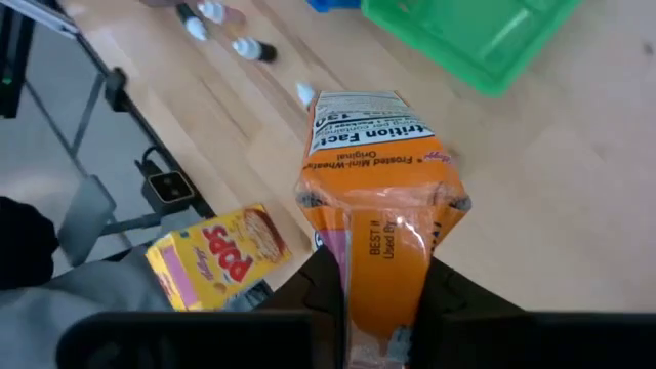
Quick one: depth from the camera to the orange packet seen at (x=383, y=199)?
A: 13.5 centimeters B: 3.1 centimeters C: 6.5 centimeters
C: 6.5 centimeters
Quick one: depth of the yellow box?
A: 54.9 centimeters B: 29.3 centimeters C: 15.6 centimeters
B: 29.3 centimeters
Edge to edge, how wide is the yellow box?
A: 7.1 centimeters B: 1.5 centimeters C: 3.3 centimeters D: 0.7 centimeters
A: 7.1 centimeters
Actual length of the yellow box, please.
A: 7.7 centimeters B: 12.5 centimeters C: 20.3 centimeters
B: 12.5 centimeters
